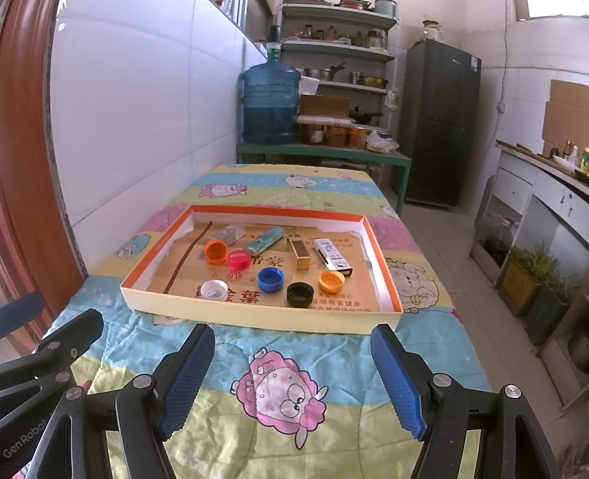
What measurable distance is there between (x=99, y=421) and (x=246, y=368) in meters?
0.170

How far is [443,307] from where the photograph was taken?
0.933 feet

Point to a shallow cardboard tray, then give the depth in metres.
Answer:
[257, 318], 0.239 metres

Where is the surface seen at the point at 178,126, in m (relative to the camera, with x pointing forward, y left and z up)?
(0.547, 0.277, 0.278)

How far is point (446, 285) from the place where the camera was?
1.161 metres

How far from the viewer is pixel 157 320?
0.242m

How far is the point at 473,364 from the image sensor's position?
20.5 centimetres

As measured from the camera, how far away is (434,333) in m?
0.247

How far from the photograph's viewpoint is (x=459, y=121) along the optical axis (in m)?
1.707

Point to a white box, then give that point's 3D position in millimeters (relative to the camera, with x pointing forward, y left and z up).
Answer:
[332,256], at (343, -50, -22)

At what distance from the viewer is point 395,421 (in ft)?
0.534

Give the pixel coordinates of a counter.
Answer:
[554, 188]

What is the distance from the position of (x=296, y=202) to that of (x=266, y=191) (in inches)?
3.69

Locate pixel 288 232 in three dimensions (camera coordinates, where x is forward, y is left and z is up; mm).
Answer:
(422, 10, 12)

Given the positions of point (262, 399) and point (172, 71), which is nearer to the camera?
point (262, 399)

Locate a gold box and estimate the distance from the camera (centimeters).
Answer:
(298,253), 33.1 centimeters

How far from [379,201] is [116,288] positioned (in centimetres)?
55.5

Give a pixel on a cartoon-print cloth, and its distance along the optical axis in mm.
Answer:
(283,392), 188 mm

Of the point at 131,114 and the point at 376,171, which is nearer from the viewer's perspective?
the point at 131,114

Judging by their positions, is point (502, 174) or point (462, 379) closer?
point (462, 379)

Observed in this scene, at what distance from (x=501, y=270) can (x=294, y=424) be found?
1.424 meters

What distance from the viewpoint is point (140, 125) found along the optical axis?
396mm
